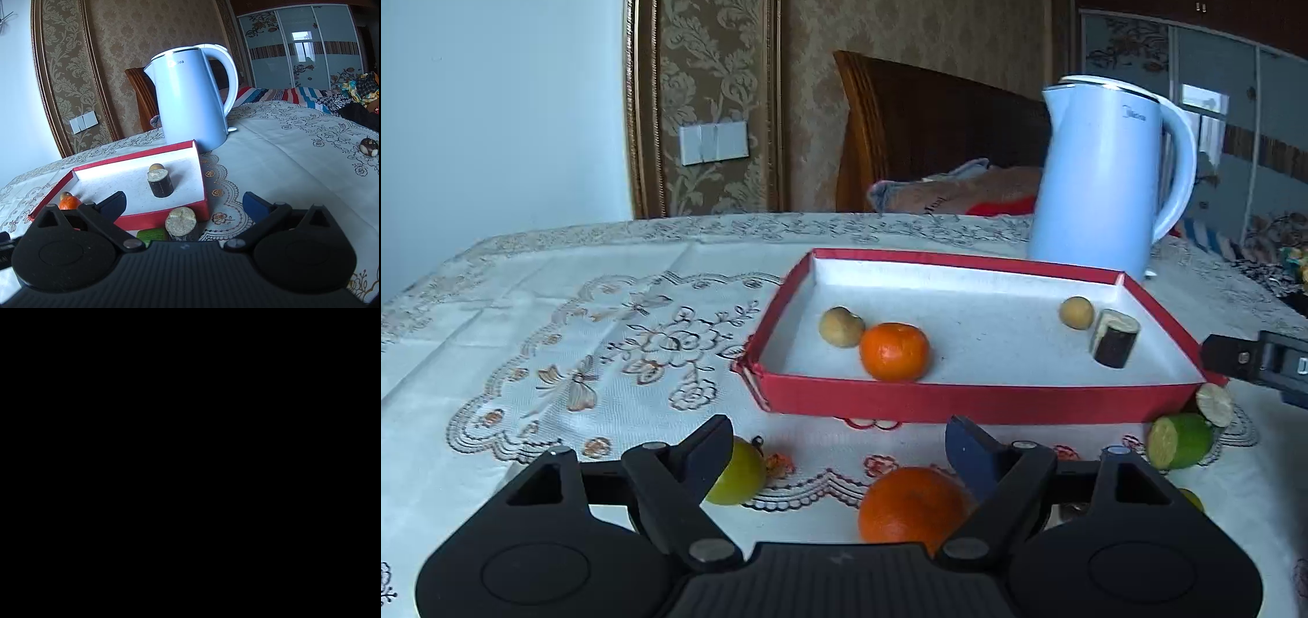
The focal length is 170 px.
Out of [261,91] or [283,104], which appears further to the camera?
[261,91]

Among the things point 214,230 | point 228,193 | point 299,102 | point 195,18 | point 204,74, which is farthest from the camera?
point 195,18

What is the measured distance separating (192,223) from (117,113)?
1.189 meters

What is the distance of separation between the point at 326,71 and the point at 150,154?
353.7 cm

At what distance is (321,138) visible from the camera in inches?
11.64

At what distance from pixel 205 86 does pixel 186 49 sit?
0.094 m

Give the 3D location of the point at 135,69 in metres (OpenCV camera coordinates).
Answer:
(-0.367, -0.612, 1.226)

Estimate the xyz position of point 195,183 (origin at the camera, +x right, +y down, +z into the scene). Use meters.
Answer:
(0.019, 0.055, 0.281)

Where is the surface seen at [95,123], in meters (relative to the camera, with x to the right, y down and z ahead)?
(-0.572, -0.169, 1.029)

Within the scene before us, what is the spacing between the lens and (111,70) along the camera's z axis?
112.3cm

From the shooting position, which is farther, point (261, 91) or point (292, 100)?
point (261, 91)

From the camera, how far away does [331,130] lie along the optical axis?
310 mm

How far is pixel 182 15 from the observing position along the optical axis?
5.270 ft

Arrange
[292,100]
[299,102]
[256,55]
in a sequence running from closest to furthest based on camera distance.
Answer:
[299,102], [292,100], [256,55]

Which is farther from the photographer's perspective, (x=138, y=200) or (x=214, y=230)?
(x=138, y=200)

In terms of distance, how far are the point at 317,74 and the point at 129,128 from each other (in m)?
3.313

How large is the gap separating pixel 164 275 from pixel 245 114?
1.980ft

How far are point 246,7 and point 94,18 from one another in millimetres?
3115

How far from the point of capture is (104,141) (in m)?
1.097

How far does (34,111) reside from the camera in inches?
29.30

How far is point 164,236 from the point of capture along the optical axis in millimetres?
164

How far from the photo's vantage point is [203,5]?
6.209 feet

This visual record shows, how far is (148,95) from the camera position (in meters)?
1.247
